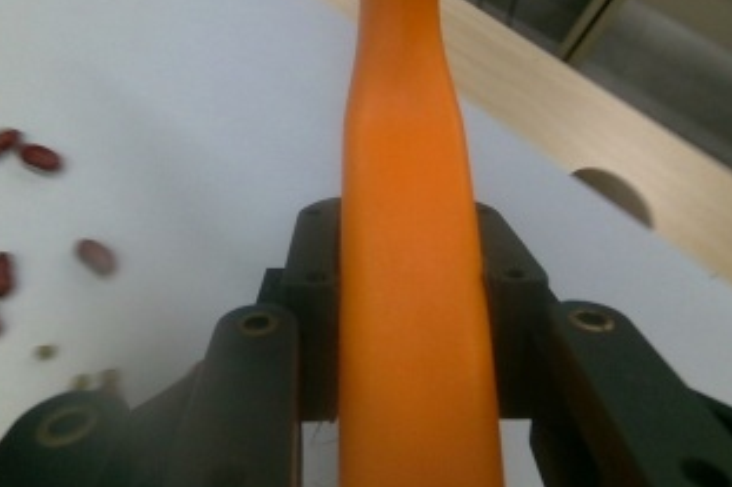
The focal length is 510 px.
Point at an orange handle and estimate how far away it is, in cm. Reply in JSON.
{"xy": [417, 384], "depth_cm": 7.0}
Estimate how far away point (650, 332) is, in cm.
20.0
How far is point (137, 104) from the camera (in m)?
0.207
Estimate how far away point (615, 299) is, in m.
0.204
